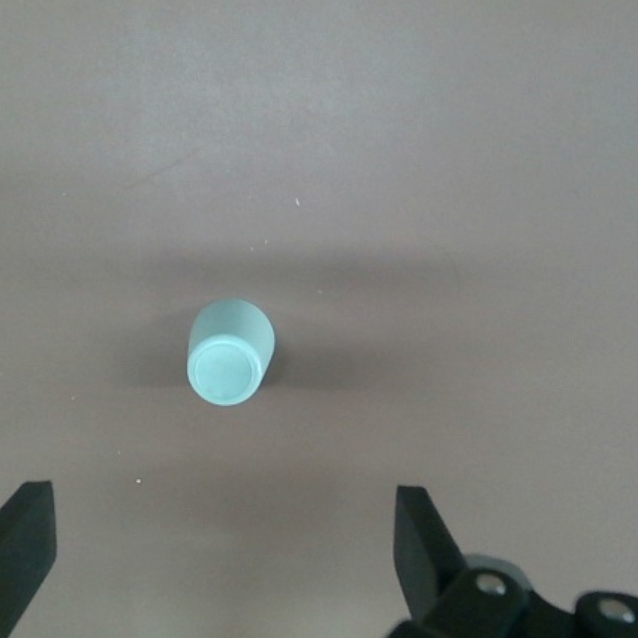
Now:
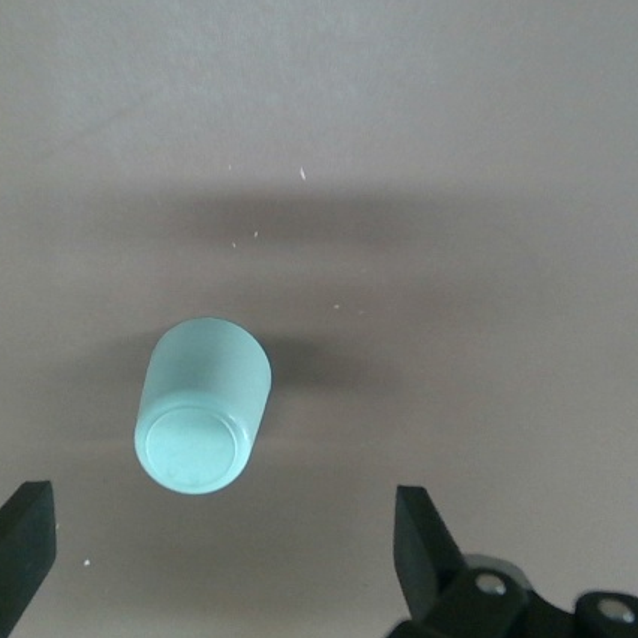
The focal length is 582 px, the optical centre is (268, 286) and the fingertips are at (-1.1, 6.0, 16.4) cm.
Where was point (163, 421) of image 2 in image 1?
[206, 354]
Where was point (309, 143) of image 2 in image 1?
[302, 180]
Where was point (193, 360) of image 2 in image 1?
[226, 318]
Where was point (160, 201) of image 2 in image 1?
[203, 219]
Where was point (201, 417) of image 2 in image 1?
[231, 351]
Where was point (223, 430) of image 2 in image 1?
[245, 360]
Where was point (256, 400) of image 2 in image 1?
[267, 347]
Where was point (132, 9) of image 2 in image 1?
[189, 96]
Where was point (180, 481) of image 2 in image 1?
[215, 395]
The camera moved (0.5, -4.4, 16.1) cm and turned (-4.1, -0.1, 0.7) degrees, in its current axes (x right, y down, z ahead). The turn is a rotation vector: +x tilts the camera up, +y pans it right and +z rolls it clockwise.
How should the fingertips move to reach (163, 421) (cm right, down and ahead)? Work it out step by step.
Match in image 1: (206, 354)
Lens distortion: small
Without the rotation = (206, 354) rotated by (4.1, 0.1, -0.7) degrees = (208, 313)
Disparity in y = 313 - 421 = -108 px
Pixels from centre = 313 - 286 = 27 px
Depth = (focal length * move down - pixels from centre * move ahead) / disparity = (582 * (-4.4) - 27 * 16.1) / (-108) = (-2560.8 - 434.7) / (-108) = -2995.5 / (-108) = 27.7 cm
Right of the camera = (x - centre x) * depth / focal length = (163 - 268) * 27.7 / 582 = -5.0 cm
Down from the camera = (y - centre y) * depth / focal length = (421 - 286) * 27.7 / 582 = 6.4 cm
Offset = (right, down, depth) - fingertips = (-5.0, 6.4, 27.7) - (-1.1, 6.0, 16.4) = (-3.9, 0.4, 11.3) cm
Is that point where the fingertips would close? no
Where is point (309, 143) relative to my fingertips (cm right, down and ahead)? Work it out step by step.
Match in image 1: (302, 180)
Lens distortion: small
Without the rotation = (302, 180) rotated by (4.1, 0.1, -0.7) degrees = (302, 136)
Disparity in x = 302 - 309 = -7 px, too small to triangulate
Depth ≈ 31.7 cm
Right of the camera = (x - centre x) * depth / focal length = (309 - 268) * 31.7 / 582 = 2.2 cm
Down from the camera = (y - centre y) * depth / focal length = (143 - 286) * 31.7 / 582 = -7.8 cm
Offset = (right, down, depth) - fingertips = (2.2, -7.8, 31.7) - (-1.1, 6.0, 16.4) = (3.3, -13.8, 15.3) cm
Is that point where the fingertips would close? no
